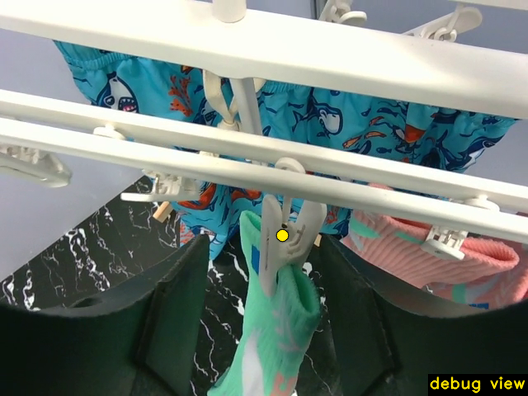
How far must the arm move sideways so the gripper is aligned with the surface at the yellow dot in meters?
0.008 m right.
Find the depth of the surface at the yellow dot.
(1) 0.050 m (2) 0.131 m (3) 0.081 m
(2)
